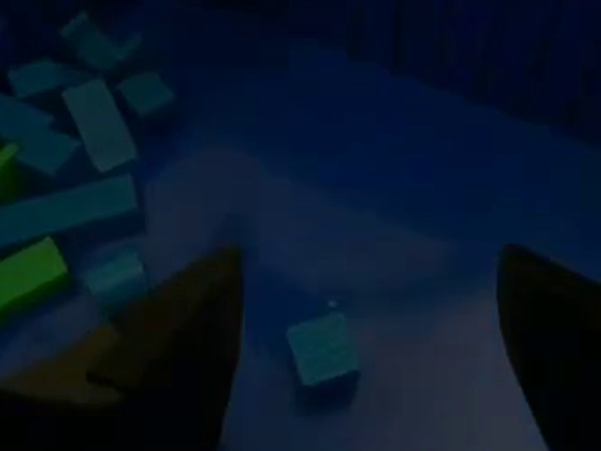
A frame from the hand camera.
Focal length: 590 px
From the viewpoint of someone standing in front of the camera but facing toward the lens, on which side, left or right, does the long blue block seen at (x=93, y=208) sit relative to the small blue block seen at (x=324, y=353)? right
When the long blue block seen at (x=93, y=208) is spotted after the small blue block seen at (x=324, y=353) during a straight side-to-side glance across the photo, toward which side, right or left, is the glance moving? left
